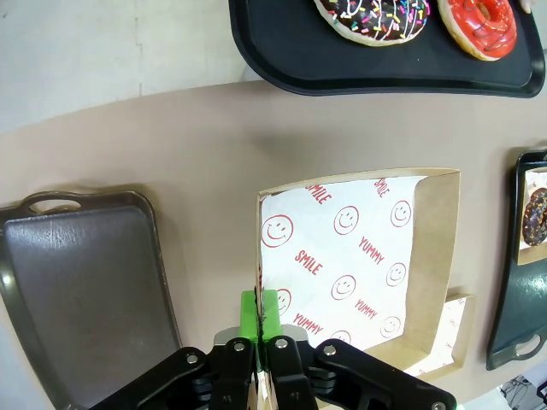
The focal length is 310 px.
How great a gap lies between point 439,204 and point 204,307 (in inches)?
11.64

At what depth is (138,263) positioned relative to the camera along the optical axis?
35.1 centimetres

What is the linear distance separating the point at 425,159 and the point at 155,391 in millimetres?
383

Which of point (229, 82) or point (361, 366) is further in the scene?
point (229, 82)

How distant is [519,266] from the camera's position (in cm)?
39.4

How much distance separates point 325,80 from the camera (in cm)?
32.6

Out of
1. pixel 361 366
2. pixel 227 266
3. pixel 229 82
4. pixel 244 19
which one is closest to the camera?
pixel 361 366

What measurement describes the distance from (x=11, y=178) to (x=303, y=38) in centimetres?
41.9

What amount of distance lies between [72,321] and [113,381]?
0.113 metres

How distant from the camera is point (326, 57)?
0.319 m

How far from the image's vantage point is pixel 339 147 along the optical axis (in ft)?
1.138

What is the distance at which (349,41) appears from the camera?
12.35 inches

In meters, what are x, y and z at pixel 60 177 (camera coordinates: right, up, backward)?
(-0.261, 0.043, -0.327)

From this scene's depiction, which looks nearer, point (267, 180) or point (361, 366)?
point (361, 366)

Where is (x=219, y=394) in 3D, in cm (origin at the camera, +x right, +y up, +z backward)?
(-1.4, -5.1, -7.6)

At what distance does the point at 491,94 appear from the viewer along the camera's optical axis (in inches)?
13.40

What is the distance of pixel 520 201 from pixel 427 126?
7.37 inches

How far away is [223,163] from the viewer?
0.341m

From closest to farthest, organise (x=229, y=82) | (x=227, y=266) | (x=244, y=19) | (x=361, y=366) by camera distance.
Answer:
(x=361, y=366) < (x=244, y=19) < (x=229, y=82) < (x=227, y=266)

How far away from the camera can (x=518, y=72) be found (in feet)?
1.111

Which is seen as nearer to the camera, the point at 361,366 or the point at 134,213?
the point at 361,366

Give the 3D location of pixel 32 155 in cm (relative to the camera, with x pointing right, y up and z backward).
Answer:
(-30.8, 7.2, -31.9)

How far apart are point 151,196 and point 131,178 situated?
0.034 metres
